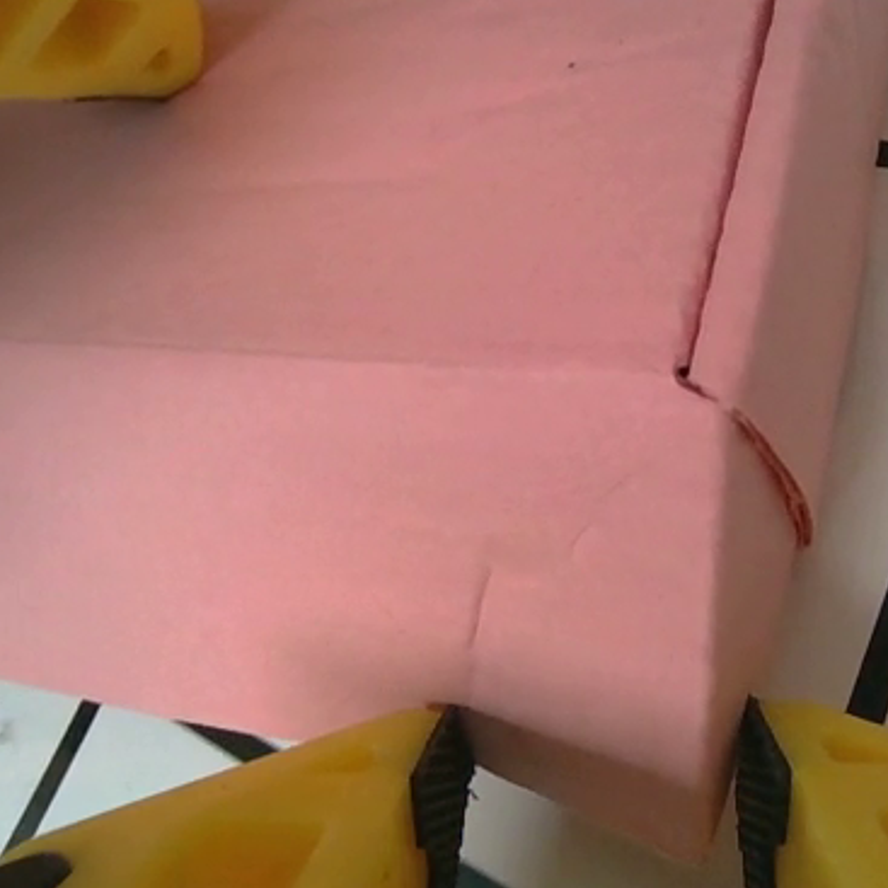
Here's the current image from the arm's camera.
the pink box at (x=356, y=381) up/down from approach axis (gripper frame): 3 centimeters up
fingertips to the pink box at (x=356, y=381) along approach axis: 2 centimeters
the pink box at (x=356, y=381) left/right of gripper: left
